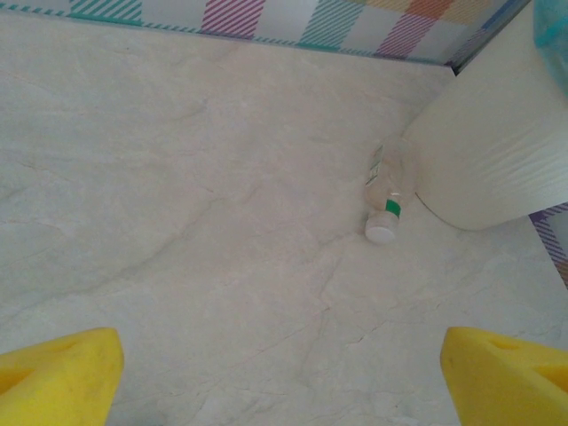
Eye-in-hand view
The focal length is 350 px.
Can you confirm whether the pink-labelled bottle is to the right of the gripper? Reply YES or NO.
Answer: YES
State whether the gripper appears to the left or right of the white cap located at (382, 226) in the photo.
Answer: left
